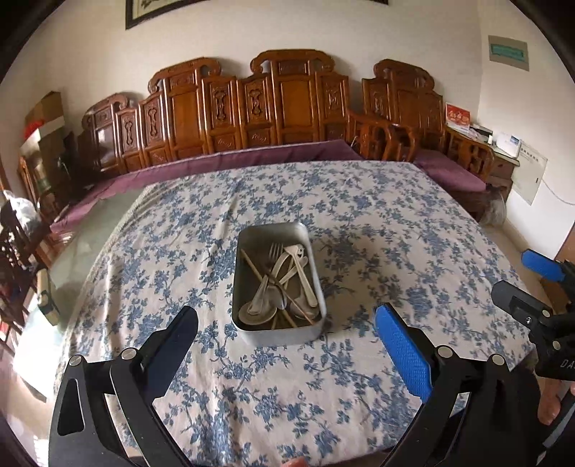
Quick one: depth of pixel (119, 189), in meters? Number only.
1.043

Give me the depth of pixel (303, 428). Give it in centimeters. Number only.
20.0

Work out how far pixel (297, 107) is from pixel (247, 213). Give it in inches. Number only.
40.3

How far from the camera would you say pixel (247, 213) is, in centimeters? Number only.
53.2

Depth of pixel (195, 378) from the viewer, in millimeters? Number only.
248

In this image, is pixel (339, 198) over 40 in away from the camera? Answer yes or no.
no

